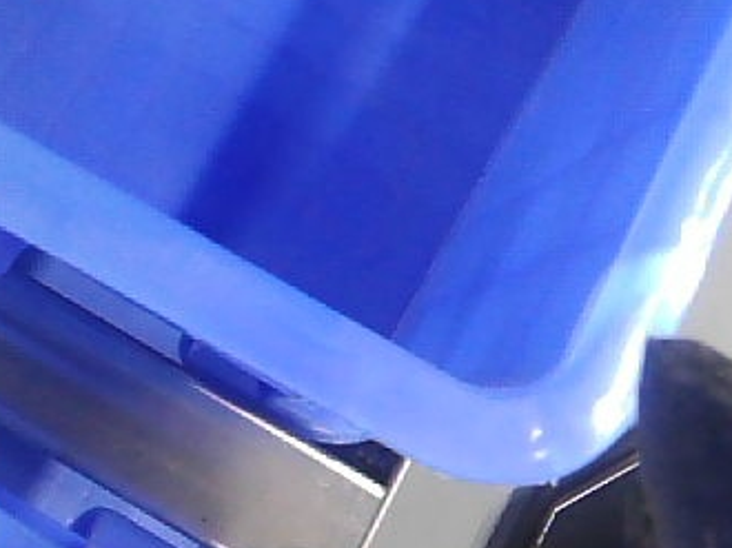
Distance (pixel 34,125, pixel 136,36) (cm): 5
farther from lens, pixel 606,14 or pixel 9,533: pixel 606,14
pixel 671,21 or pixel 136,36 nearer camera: pixel 671,21
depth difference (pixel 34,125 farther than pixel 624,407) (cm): 15
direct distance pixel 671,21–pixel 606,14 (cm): 8
